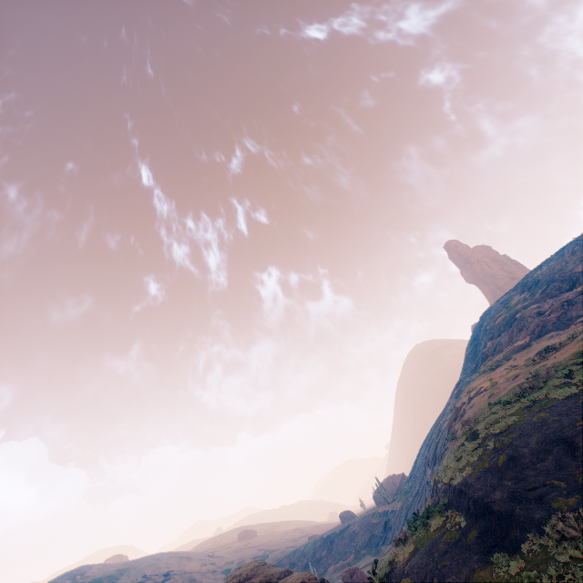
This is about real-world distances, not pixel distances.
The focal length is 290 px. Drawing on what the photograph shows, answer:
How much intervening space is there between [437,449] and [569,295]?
23993mm

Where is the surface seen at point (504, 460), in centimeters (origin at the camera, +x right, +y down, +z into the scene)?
(929, 738, 1273)

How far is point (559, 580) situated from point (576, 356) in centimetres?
1614

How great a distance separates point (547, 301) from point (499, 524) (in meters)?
37.4

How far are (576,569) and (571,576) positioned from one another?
0.21m

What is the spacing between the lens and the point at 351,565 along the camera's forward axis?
42562 millimetres

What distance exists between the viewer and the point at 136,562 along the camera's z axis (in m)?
66.3

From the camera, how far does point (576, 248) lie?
147ft

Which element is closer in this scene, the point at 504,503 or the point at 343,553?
the point at 504,503

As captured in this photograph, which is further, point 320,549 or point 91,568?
point 91,568

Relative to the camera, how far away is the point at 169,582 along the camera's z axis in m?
56.7

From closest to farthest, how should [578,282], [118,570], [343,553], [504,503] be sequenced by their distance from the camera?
[504,503] < [578,282] < [343,553] < [118,570]

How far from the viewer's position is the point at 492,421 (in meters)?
15.9

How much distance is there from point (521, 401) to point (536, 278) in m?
41.7

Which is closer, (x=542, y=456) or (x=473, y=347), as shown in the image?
(x=542, y=456)

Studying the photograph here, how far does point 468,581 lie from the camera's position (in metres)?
9.94

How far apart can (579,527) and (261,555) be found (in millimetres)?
76160

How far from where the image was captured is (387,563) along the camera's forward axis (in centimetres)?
1316

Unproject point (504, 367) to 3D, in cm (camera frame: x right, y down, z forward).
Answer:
(2105, 753, 2884)

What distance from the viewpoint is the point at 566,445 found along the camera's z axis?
1177 centimetres

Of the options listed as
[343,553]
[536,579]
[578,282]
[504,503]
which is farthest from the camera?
[343,553]

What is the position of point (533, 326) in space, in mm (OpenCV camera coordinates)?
(28391, 4117, 34219)

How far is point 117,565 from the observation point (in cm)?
6900
